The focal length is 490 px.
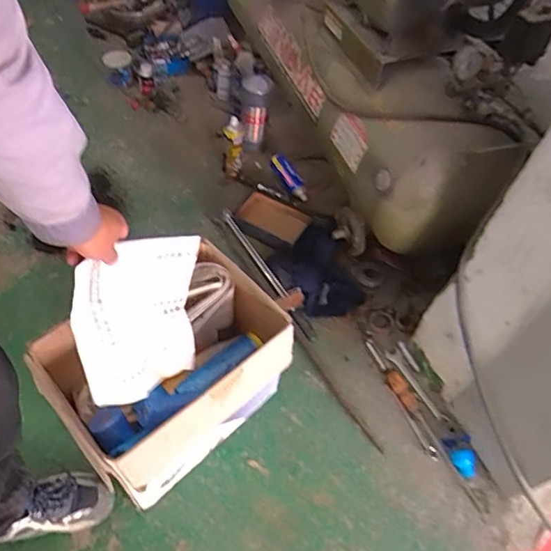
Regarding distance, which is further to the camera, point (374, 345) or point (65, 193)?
point (374, 345)

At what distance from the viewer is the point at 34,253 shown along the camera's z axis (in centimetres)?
135.4

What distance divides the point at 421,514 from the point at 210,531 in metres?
0.446

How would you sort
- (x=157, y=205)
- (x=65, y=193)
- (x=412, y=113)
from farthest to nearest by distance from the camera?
(x=157, y=205), (x=412, y=113), (x=65, y=193)

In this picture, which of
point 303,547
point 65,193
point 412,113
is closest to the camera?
point 65,193

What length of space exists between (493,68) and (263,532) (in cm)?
109.1

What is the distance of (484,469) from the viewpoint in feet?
3.641

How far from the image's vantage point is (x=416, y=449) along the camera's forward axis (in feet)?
3.762

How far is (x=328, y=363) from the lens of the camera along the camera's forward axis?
1.244 m

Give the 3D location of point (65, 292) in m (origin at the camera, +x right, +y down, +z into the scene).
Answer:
(-0.579, 0.048, 1.306)

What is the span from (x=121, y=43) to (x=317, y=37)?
1.173m

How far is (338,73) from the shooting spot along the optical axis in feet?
4.300

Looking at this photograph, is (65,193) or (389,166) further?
(389,166)

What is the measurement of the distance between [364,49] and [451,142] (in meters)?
0.338

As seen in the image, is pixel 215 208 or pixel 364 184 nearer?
pixel 364 184

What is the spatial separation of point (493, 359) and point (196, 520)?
68.9 cm

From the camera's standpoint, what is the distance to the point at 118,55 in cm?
190.9

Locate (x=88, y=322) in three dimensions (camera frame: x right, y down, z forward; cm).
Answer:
(-28.3, 7.1, 72.2)

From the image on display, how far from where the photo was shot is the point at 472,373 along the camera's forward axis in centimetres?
108.1

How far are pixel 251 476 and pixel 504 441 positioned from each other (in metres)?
0.530

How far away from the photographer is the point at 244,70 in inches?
69.46

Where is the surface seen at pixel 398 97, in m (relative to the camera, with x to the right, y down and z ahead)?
(0.298, -0.434, 1.199)

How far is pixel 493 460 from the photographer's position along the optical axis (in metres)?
1.098
